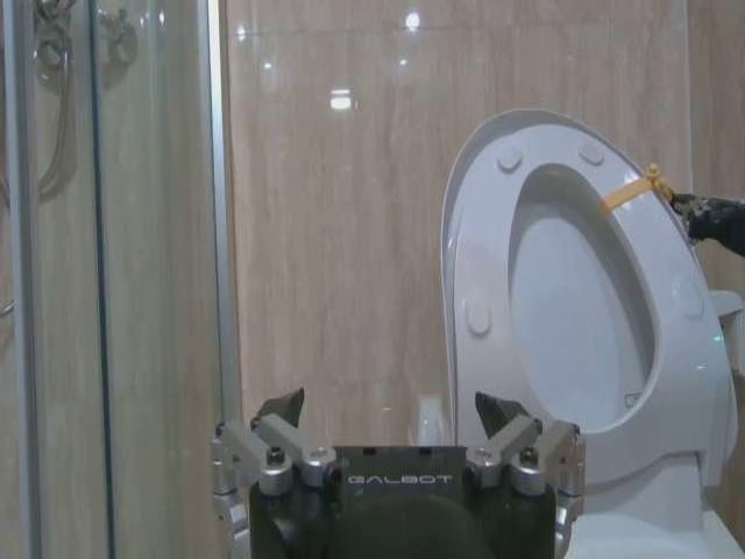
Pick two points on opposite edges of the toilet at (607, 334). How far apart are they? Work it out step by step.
Physical span ≈ 35.7 cm
Edge pixels: (448, 346), (719, 327)
Span in the image = √((719 - 448)² + (346 - 327)²) = 272 px
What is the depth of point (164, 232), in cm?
55.6
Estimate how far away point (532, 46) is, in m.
0.852
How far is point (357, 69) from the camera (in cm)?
83.1
